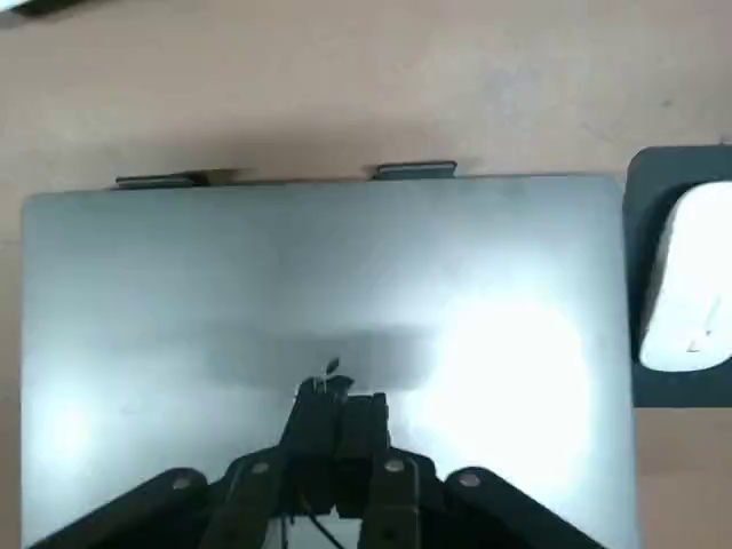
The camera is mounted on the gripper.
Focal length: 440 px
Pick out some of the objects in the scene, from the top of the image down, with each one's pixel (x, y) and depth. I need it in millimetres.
- black mouse pad: [657, 176], 242 mm
- white computer mouse: [687, 318], 241 mm
- silver laptop: [162, 329], 222 mm

